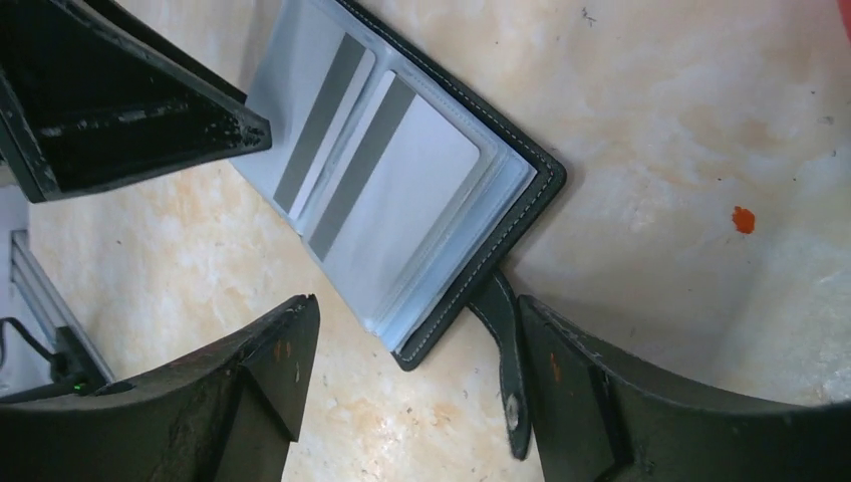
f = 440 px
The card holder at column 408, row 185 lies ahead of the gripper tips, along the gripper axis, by 4 cm.
